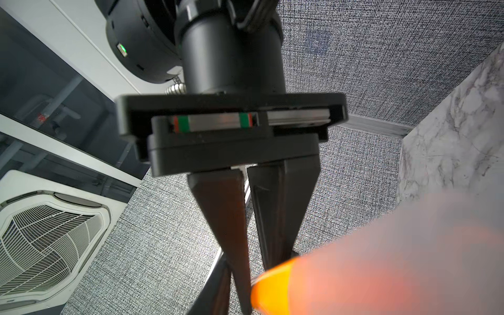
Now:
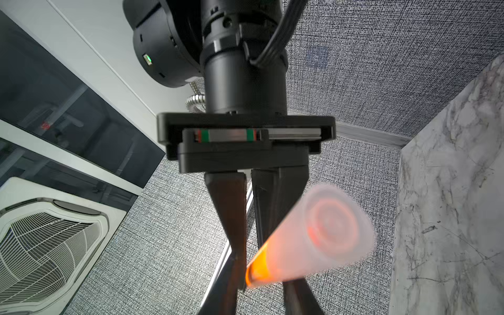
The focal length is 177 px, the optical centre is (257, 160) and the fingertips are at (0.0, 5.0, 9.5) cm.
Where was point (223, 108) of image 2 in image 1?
[206, 90]
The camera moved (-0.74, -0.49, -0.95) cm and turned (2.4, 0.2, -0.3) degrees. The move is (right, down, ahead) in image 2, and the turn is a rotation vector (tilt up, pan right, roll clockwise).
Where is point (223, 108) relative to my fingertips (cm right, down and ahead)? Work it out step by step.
Match in image 1: (206, 90)
Lens distortion: small
Corrected for the turn = (206, 90) rotated by (-2.4, -0.2, 0.3) degrees = (206, 98)
Parallax in x = 206 - 223 = -17 px
Pixels from centre = 206 - 257 = -51 px
Depth = (focal length × move right - pixels from centre × move ahead) / parallax = (177 × (-0.74) - (-51) × (-0.95)) / (-17) = (-130.98 - 48.45) / (-17) = -179.43 / (-17) = 10.6 cm
Right of the camera ≈ -2.1 cm
Down from the camera ≈ -2.9 cm
From the fingertips = (right, down, depth) - fingertips = (-2.1, -2.9, 10.6) - (0.0, 5.0, 9.5) = (-2.1, -7.9, 1.1) cm
Between the fingers? no
